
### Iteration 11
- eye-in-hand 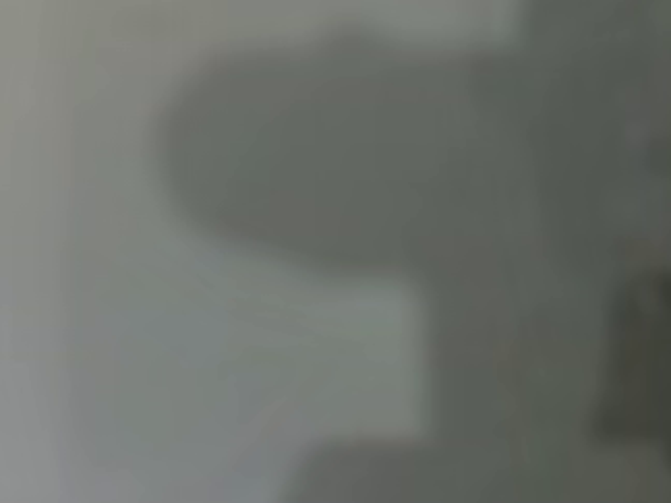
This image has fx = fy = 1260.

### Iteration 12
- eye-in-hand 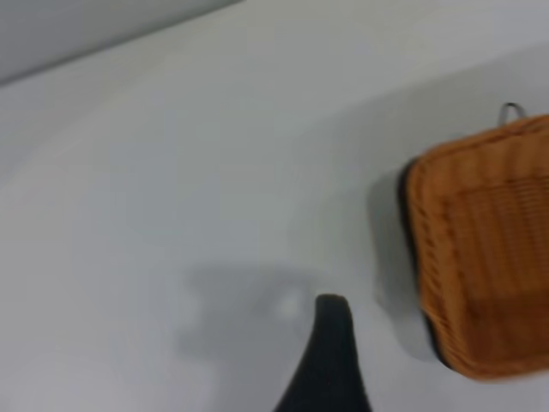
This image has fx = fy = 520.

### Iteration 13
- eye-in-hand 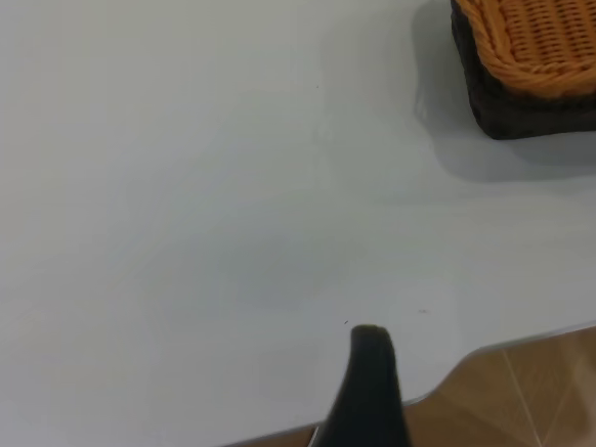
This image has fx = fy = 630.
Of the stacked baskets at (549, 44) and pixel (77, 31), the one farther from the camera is pixel (77, 31).
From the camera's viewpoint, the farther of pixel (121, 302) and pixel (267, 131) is pixel (267, 131).
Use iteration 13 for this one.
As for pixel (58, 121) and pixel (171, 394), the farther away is pixel (58, 121).
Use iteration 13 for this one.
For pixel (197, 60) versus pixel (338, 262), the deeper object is pixel (197, 60).
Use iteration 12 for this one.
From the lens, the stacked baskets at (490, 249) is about 49 centimeters away.
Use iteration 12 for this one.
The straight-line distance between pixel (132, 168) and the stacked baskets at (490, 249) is 37 centimeters.
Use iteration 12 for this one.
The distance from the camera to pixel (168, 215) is 55 centimeters.
